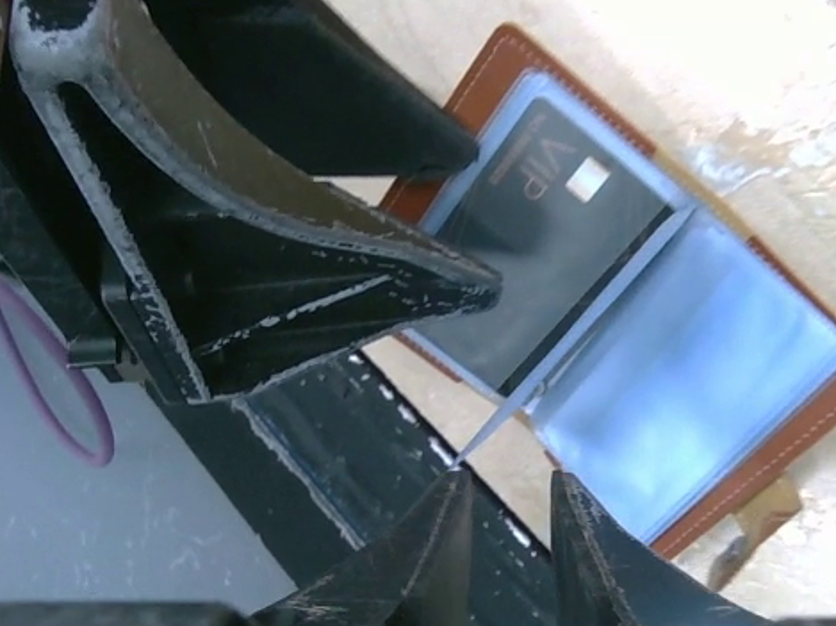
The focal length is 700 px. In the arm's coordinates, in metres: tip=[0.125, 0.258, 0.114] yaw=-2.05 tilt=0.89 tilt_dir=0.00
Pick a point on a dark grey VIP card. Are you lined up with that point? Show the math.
Dark grey VIP card: at (557, 214)
Where the gripper would land if it went straight down: (647, 430)
Gap right in the image ≈ -0.023 m
Gap up in the image ≈ 0.067 m
Image right, in the arm's axes = (cos(yaw), sin(yaw)) = (cos(-2.05), sin(-2.05)) = (-0.461, -0.887)
Image up, in the arm's axes = (-sin(yaw), cos(yaw)) = (0.887, -0.461)
Move = gap right * image right + gap up * image up = -0.023 * (-0.461, -0.887) + 0.067 * (0.887, -0.461) = (0.070, -0.010) m
Target = tip + move = (0.125, 0.258) + (0.070, -0.010) = (0.195, 0.248) m
Length of the move = sqrt(0.070^2 + (-0.010)^2) = 0.071 m
Lined up (within 0.02 m)? 0.071 >= 0.02, so no
